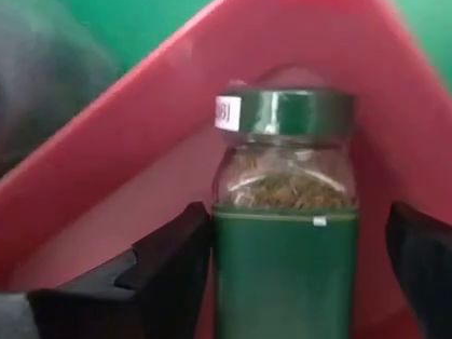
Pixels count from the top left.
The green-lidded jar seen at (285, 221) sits 2.5 centimetres from the gripper's fingertips.
